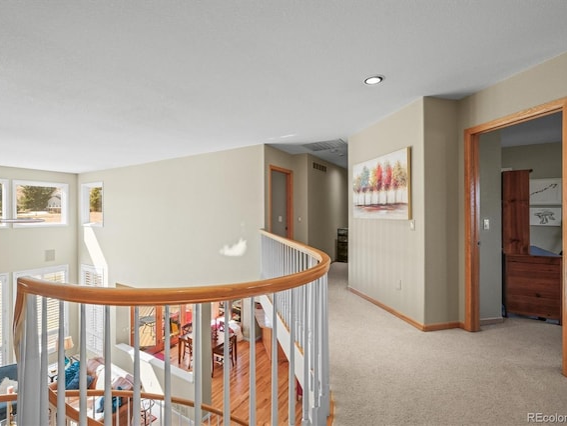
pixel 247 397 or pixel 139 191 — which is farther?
pixel 139 191

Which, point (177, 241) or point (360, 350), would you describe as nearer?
point (360, 350)

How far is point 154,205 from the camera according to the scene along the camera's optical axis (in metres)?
6.59

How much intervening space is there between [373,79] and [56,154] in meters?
5.89

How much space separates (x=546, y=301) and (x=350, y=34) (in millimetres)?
3689

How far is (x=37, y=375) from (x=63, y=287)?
363mm

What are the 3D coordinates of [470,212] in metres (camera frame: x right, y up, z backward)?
(1.90, 0.01, -3.07)

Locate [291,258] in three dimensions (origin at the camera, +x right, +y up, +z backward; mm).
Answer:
(93, -525, -3419)

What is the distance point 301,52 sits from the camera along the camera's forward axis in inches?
84.9

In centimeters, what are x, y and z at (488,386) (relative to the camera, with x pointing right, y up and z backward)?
(141, -119, -208)

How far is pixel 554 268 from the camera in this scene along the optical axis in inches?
139

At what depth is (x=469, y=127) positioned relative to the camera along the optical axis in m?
3.08

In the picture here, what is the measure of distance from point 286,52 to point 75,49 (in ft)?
4.91

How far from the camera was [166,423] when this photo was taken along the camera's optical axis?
3.84 ft

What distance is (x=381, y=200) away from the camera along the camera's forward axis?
380 centimetres

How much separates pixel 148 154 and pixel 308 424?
5.61m

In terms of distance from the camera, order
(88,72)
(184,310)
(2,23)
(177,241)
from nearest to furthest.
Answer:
(2,23), (88,72), (177,241), (184,310)

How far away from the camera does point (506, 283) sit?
369 centimetres

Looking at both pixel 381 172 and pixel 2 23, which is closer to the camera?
pixel 2 23

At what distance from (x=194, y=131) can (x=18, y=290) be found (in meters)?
3.43

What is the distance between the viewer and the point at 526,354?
2.55 m

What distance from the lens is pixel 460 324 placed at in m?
3.13

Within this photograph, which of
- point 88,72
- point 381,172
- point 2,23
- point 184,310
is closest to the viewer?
point 2,23
